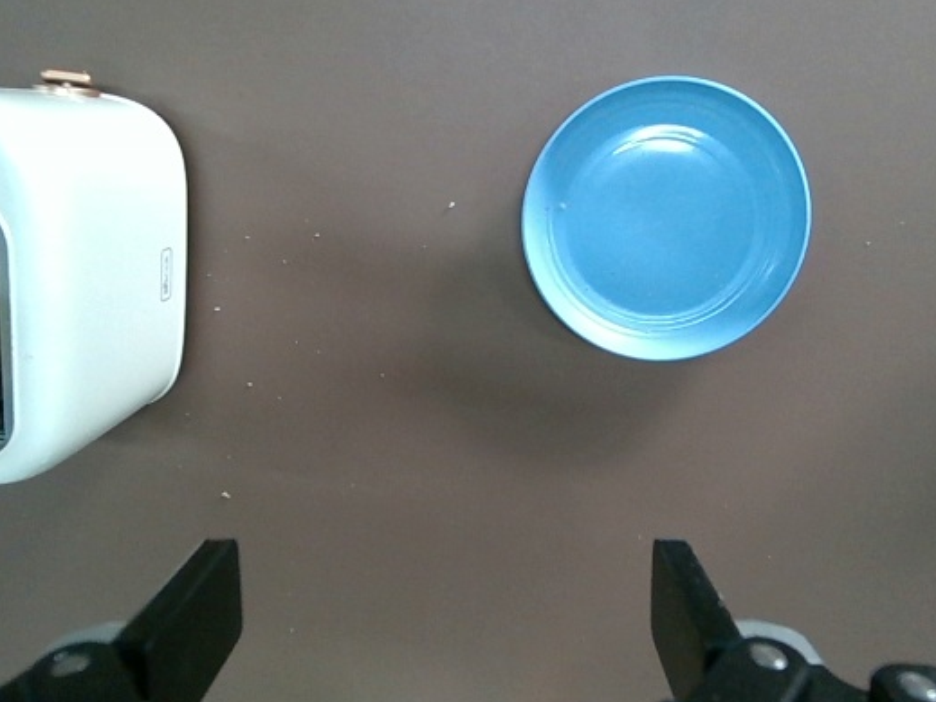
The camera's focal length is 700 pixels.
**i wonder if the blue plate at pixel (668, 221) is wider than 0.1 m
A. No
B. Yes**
B. Yes

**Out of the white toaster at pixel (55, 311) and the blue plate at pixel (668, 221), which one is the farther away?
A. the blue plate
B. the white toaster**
A. the blue plate

